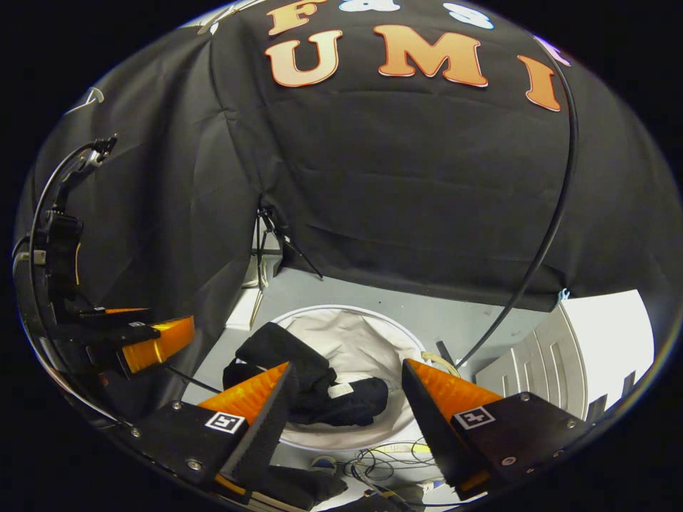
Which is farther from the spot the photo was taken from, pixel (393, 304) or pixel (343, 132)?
pixel (393, 304)
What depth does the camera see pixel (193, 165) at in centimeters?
73.5 cm
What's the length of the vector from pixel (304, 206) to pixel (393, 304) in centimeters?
61.2 cm
